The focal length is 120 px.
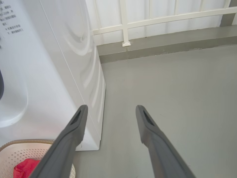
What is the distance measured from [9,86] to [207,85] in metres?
0.81

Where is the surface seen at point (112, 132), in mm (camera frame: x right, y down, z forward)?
(-24, 188, 522)

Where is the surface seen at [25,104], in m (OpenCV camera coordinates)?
(-0.233, 0.040, 0.282)

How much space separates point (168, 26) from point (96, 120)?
106.1cm

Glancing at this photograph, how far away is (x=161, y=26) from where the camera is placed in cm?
109.3

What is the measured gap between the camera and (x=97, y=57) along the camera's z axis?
23.11 inches

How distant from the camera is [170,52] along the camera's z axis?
976 mm

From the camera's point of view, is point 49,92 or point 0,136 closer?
point 49,92

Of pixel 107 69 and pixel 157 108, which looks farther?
pixel 107 69

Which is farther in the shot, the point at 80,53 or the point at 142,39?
the point at 142,39

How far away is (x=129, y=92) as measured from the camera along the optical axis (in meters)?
0.70

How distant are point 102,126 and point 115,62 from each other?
604mm

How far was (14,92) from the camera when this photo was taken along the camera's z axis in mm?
273

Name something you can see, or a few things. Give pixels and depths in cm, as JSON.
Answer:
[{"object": "white railing", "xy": [171, 17], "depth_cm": 93.0}]

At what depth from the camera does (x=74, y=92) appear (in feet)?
0.95

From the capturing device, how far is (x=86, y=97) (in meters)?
0.38

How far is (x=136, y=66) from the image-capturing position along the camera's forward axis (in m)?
0.90

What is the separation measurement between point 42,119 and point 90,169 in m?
0.26
